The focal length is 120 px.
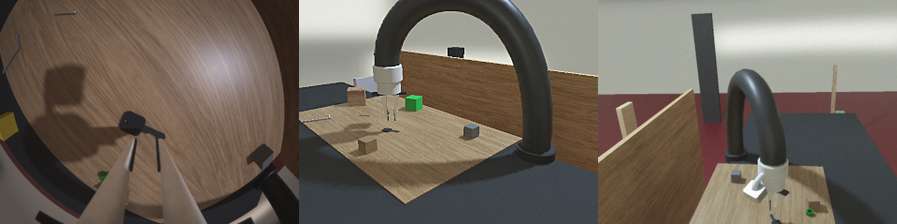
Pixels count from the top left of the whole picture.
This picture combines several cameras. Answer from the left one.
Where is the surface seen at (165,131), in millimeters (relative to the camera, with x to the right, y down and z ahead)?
(17, 22, 128)

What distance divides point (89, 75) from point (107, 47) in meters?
0.034

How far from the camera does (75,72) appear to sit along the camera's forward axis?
0.343 ft

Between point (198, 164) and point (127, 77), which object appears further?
point (198, 164)

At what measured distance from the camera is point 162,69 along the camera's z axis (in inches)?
4.19

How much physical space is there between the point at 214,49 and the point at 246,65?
50 mm

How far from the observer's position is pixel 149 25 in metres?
0.091

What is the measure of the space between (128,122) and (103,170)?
9.2cm

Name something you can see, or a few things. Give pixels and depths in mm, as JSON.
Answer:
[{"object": "block", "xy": [263, 156], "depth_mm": 127}, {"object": "key", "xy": [138, 125], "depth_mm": 122}]

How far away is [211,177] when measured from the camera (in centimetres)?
16.1

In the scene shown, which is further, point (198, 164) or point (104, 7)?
point (198, 164)

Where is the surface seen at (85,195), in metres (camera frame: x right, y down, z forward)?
(-0.139, 0.181, 0.186)

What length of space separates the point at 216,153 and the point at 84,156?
18.5 cm

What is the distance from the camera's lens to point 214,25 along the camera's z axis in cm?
8.8

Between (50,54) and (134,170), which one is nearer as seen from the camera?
(50,54)

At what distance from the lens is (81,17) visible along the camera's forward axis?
8.4 centimetres

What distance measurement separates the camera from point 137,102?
0.117m

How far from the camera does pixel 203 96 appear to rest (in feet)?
0.377
